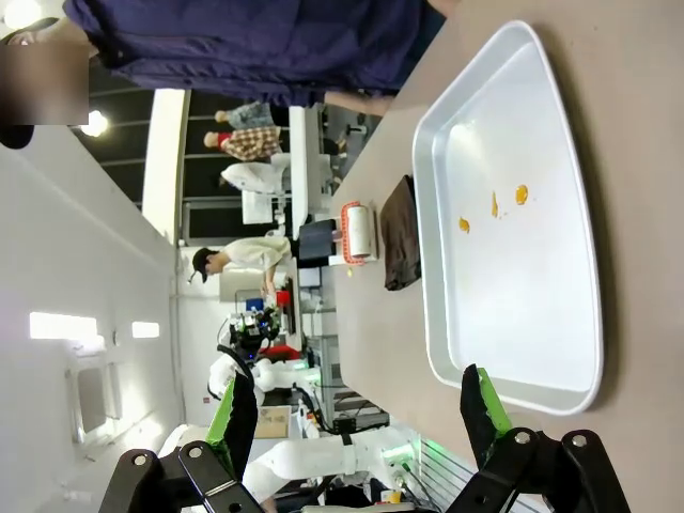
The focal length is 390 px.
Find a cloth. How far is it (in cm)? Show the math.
Pixel: (398, 216)
Edges: (395, 188), (404, 287)
Size in the image = sqrt((404 - 395)**2 + (287 - 188)**2) = 99 px
Real size ~ 17.9 cm
Depth = focal length * real size / size in the image = 390 * 17.9 / 99 = 70.5 cm
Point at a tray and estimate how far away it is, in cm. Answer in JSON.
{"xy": [511, 283], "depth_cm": 37.9}
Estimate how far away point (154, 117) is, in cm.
530.6
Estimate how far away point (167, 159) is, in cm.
529.6
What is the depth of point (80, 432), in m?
2.291
